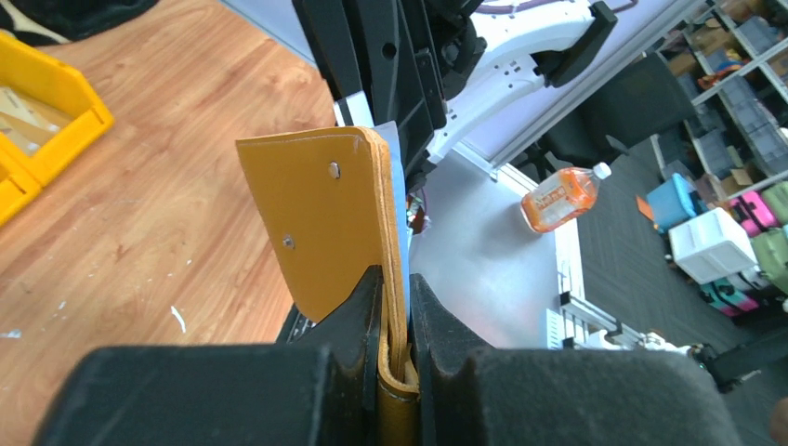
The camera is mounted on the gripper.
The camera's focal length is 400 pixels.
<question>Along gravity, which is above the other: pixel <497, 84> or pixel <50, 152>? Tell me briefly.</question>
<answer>The one that's higher is pixel <497, 84>.</answer>
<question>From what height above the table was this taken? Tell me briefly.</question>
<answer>The lens's height over the table is 19.7 in.</answer>
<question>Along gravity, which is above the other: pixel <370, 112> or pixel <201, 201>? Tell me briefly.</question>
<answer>Of pixel <370, 112> and pixel <201, 201>, pixel <370, 112> is higher.</answer>
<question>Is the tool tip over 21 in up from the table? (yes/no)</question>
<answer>no</answer>
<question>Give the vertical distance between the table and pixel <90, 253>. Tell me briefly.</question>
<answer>Relative to the table, the height of pixel <90, 253> is 0.0 in.</answer>
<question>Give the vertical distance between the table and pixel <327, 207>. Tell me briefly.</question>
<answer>Measured up from the table, pixel <327, 207> is at 14.9 in.</answer>
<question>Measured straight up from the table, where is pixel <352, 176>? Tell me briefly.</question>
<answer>Measured up from the table, pixel <352, 176> is at 15.9 in.</answer>
